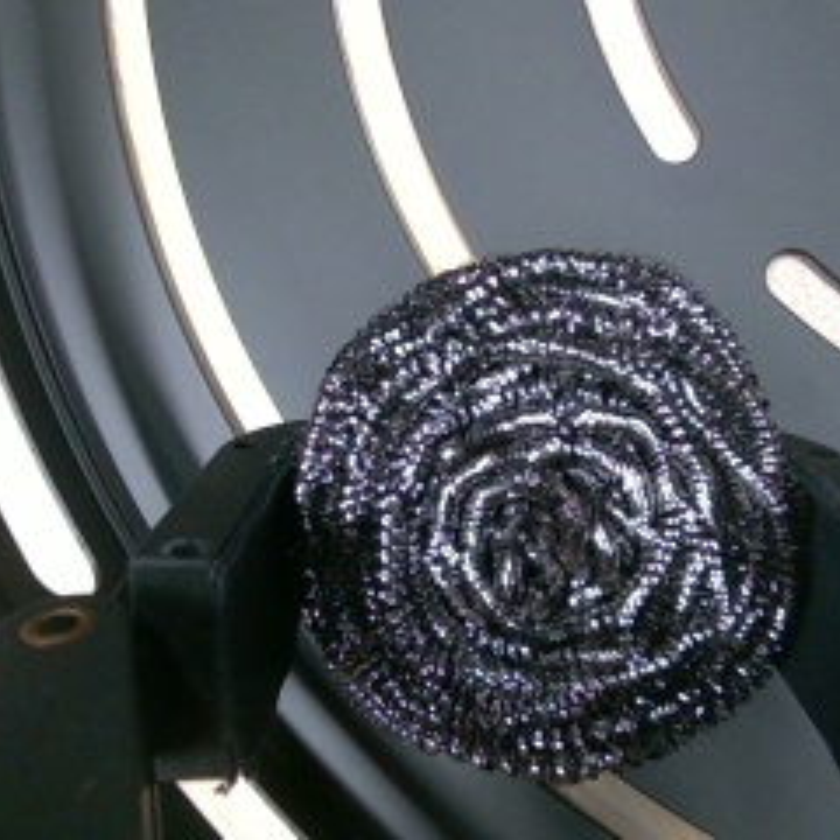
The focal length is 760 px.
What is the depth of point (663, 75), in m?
0.12
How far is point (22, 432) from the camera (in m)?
0.13
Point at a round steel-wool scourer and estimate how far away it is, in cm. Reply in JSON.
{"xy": [547, 505], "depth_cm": 7.7}
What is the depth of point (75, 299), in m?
0.13
